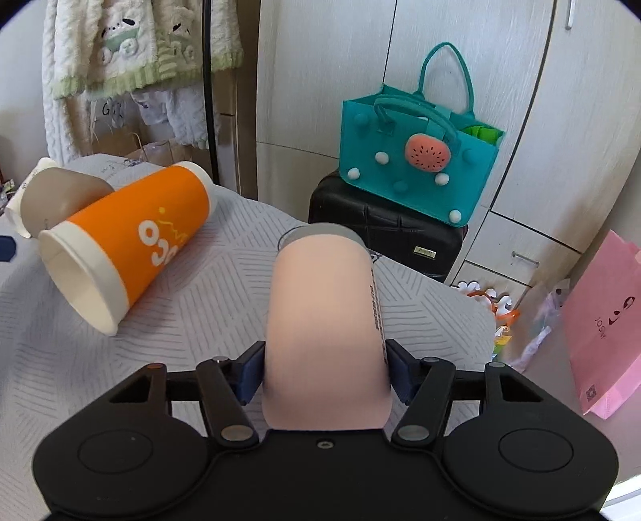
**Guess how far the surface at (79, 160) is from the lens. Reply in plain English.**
It's 0.32m away.

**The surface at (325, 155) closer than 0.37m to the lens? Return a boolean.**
false

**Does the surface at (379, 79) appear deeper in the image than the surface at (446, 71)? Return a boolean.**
true

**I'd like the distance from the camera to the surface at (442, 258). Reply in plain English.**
That's 0.58m.

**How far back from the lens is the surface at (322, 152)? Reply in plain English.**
It's 0.75m away.

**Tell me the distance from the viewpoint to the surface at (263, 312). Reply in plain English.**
Somewhere near 0.19m.

